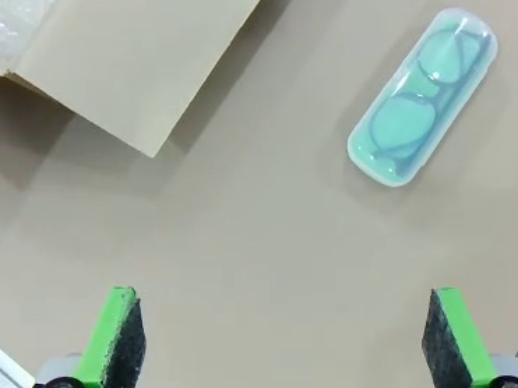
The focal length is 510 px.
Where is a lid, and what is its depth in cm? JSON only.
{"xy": [425, 94], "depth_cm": 39.7}
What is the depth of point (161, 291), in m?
0.41
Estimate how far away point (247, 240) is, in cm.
40.9
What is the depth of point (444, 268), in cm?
40.4
